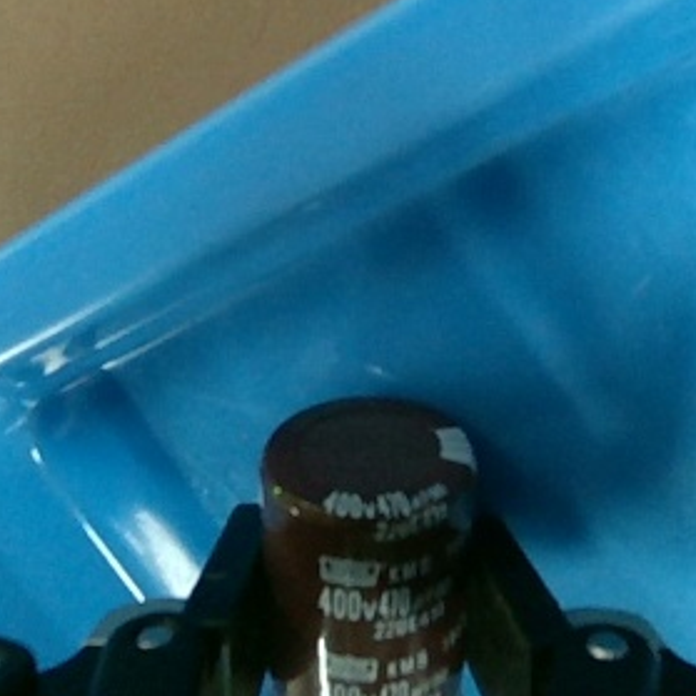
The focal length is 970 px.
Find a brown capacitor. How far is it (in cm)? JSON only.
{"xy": [367, 480], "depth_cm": 12.8}
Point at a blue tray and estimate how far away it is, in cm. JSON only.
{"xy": [662, 195], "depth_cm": 12.8}
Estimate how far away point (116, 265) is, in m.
0.116
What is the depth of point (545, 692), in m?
0.101
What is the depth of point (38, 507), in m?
0.163
